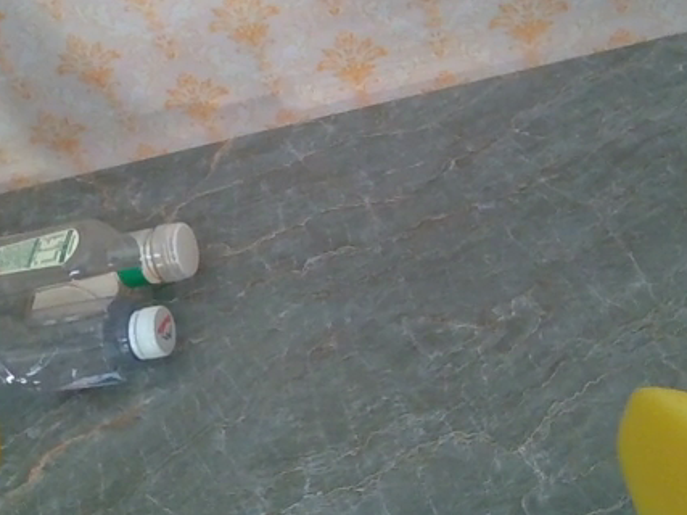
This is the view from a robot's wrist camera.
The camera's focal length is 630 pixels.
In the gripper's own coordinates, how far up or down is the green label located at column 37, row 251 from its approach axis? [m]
Move the gripper 0.168 meters down.
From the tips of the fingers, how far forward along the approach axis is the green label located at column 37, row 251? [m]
0.311 meters ahead.
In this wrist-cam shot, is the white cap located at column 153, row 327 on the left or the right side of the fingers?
That's left.
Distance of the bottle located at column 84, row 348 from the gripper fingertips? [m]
About 0.340 meters straight-line.
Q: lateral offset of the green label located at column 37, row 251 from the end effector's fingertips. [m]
From here, 0.190 meters to the left.
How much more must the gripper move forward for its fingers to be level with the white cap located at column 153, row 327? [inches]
About 9.6 inches along the axis.
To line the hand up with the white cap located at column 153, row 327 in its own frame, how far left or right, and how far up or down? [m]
It's 0.094 meters to the left and 0.181 meters down.
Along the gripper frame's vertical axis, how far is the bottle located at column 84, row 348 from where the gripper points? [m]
The TCP, moving up or down in the gripper's own frame to center on the bottle located at column 84, row 348, needs to go 0.195 meters down.
